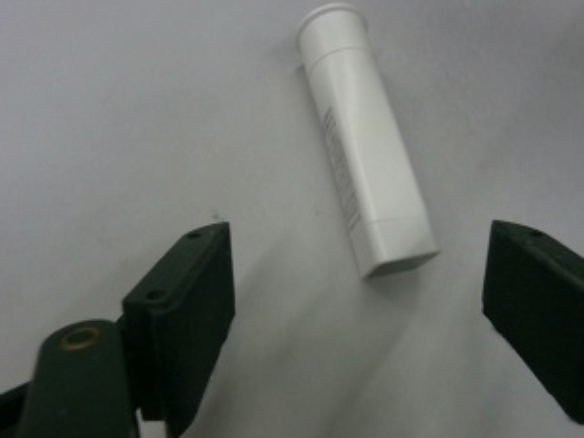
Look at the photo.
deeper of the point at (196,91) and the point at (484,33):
The point at (484,33).
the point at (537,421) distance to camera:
114 mm.
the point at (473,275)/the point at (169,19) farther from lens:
The point at (169,19).
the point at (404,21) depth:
177 mm.
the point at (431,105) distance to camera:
158 mm.
